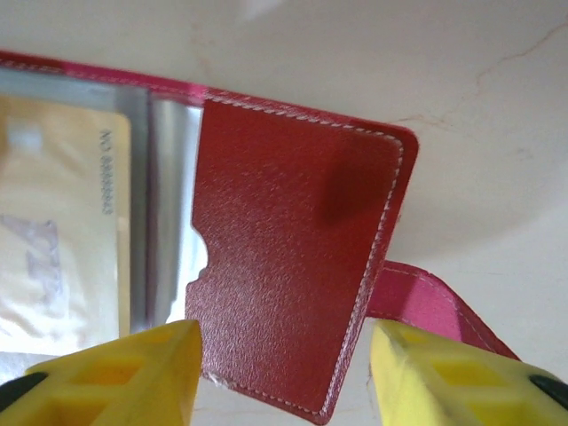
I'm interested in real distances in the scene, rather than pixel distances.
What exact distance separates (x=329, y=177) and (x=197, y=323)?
2.12 inches

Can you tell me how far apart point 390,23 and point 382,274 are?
8.5cm

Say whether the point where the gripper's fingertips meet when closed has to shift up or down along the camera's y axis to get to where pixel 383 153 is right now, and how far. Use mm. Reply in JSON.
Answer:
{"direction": "up", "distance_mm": 50}

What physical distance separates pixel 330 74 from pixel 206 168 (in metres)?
0.047

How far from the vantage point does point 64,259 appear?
0.360 feet

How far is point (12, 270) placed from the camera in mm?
111

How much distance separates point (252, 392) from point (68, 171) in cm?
10.1

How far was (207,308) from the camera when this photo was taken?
0.410 feet

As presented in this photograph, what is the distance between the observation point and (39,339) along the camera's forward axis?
0.124m

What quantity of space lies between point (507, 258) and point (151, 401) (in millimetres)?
132

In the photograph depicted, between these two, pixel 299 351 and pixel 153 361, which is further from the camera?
pixel 299 351

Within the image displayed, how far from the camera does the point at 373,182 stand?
99 millimetres

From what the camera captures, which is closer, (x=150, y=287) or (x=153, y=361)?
(x=153, y=361)

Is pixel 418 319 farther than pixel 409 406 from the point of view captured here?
Yes

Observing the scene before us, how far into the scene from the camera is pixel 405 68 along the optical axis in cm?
10.3

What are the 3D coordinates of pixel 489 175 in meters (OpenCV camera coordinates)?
(0.071, -0.013, 0.119)

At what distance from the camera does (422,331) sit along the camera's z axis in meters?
0.083

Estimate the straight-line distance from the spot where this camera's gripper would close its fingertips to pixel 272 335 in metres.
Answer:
0.031

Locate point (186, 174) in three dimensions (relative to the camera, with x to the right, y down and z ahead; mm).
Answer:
(-30, -12, 109)

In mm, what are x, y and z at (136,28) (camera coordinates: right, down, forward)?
(-40, -51, 96)

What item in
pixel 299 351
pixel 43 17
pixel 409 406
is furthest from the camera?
pixel 299 351

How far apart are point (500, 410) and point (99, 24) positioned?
0.127 m

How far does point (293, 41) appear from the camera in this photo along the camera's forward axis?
0.099 m

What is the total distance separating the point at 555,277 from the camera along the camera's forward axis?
13.8 centimetres

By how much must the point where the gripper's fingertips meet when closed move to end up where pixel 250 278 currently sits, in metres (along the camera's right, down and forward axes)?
(-0.012, -0.012, 0.024)

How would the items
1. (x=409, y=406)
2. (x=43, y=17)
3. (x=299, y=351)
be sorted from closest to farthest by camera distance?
1. (x=409, y=406)
2. (x=43, y=17)
3. (x=299, y=351)

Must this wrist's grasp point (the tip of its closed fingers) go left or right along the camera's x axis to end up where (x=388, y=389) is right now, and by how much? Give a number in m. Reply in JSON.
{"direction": "right", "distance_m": 0.023}
